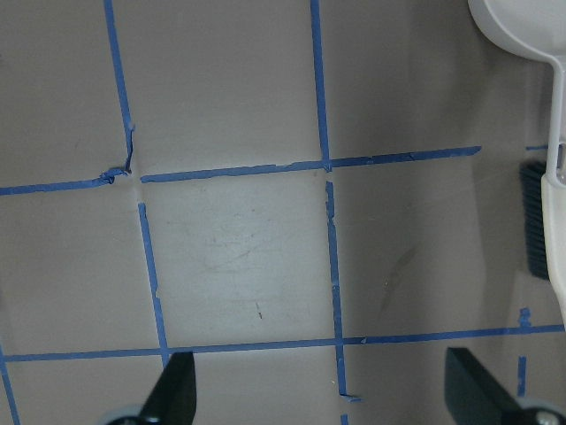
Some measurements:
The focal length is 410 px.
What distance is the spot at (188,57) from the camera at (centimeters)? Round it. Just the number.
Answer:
48
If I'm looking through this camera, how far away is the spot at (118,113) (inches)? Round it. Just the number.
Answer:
20
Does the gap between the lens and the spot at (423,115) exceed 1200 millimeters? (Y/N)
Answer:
N.
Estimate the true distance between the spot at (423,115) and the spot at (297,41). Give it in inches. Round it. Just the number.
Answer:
7
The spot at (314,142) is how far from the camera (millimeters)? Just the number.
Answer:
499
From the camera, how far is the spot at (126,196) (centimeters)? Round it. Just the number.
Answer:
52
